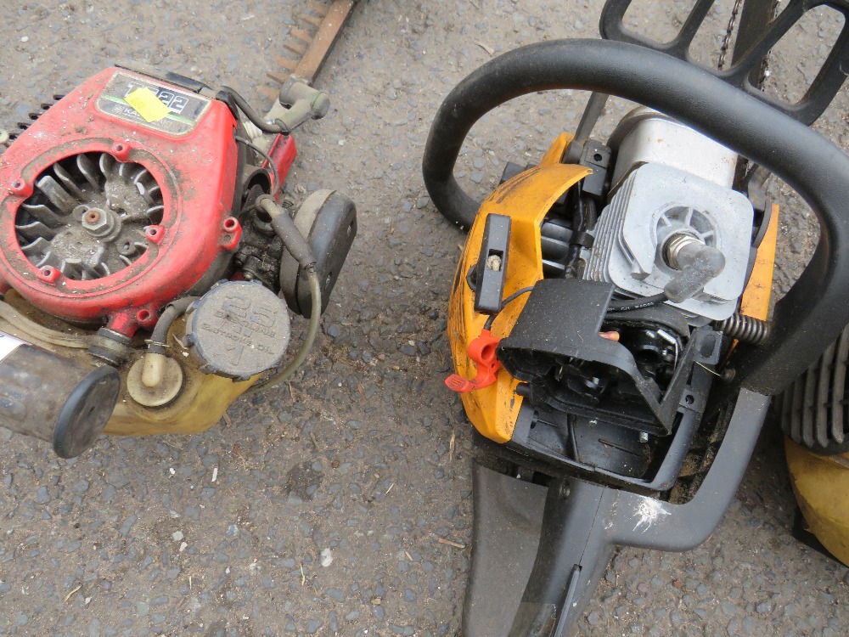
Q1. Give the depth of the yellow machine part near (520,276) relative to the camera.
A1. 44.9 centimetres or so.

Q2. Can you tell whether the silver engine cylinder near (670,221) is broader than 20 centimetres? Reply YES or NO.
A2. NO.

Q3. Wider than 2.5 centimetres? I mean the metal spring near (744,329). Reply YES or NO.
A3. NO.

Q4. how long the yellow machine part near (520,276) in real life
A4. Approximately 16.5 centimetres.

